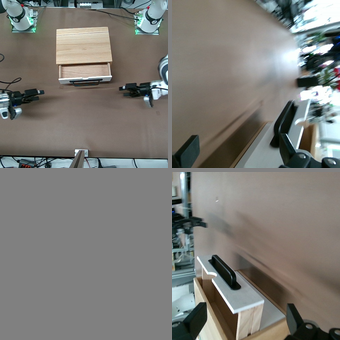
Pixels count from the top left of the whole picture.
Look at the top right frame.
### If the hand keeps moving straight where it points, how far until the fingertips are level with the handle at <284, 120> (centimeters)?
22.8 cm

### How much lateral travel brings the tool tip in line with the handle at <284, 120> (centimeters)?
right: 11.5 cm

